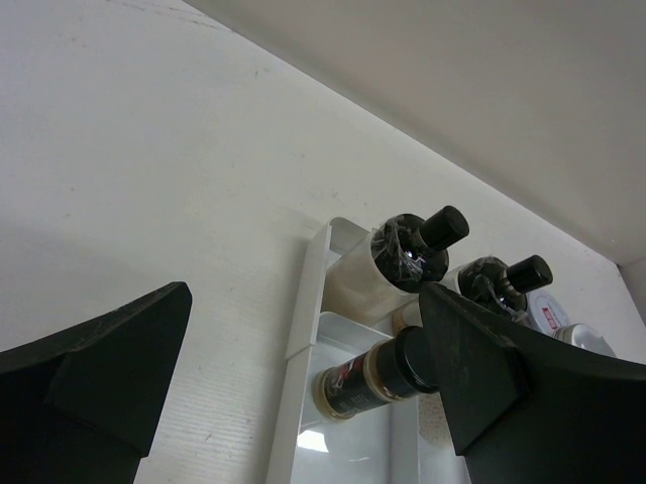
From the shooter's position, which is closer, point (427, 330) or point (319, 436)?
point (427, 330)

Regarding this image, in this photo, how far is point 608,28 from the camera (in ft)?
1.623

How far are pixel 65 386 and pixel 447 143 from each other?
0.667 metres

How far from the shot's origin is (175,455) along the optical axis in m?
0.239

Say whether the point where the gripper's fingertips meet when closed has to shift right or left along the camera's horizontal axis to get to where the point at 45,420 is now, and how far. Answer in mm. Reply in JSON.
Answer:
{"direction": "left", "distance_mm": 47}

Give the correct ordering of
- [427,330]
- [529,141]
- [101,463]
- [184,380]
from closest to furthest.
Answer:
[101,463] < [427,330] < [184,380] < [529,141]

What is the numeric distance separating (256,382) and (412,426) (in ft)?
0.416

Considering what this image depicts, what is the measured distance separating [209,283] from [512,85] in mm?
522

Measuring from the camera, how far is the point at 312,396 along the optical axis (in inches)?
11.84

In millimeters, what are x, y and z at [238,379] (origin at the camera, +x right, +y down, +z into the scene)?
(-55, 95, 283)

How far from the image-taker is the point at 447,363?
0.118 m

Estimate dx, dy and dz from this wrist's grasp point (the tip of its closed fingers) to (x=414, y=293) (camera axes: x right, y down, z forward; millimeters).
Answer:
(77, 17, 138)

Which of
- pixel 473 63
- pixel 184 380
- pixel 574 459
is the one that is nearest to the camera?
pixel 574 459

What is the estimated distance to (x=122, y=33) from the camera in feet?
1.348

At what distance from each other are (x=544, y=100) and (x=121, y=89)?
566mm

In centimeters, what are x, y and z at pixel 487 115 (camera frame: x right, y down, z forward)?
(26.7, -20.6, 60.9)

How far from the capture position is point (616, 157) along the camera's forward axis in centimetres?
63.7

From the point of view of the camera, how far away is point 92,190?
0.989ft

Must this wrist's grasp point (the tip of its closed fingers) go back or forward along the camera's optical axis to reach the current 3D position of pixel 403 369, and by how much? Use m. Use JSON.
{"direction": "forward", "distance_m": 0.075}

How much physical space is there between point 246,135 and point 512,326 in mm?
379

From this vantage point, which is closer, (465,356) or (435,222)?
(465,356)

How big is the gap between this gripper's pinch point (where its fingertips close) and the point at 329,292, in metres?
0.180

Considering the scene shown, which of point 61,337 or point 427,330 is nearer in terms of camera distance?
point 61,337

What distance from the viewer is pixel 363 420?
312 millimetres

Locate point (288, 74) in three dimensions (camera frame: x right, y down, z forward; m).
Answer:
(-0.037, -0.236, 0.533)

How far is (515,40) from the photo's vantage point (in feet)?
1.703

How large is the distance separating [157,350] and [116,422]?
27 millimetres
